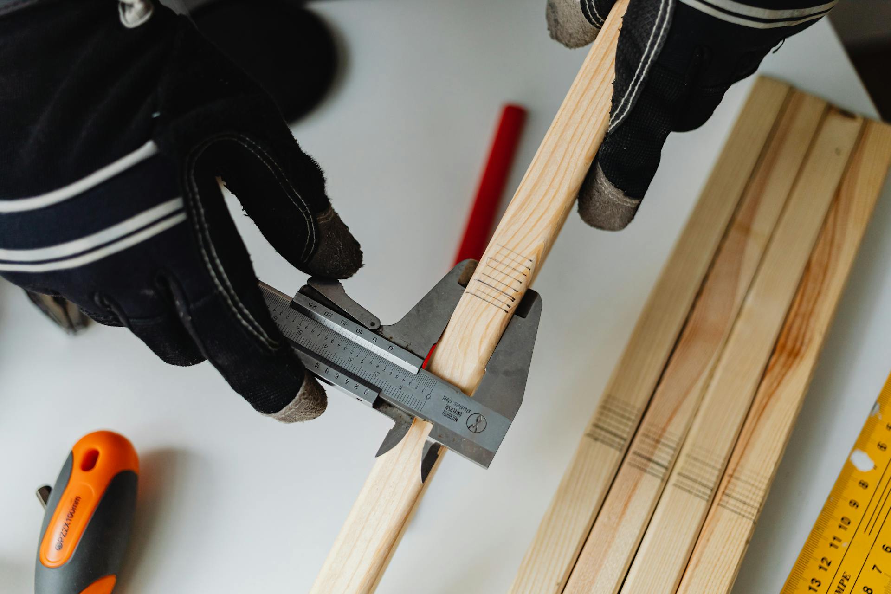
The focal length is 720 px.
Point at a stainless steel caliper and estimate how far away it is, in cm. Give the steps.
Pixel: (402, 359)
Endpoints: (263, 295), (522, 399)
Apparent size = sqrt((522 - 263)^2 + (399 - 295)^2) = 279 px
Actual size: about 12.5 cm
Distance = focal length * actual size / apparent size = 720 * 12.5 / 279 = 32.3 cm
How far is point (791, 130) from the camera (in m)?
0.464
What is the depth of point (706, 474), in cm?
39.0
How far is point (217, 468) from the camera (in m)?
0.439
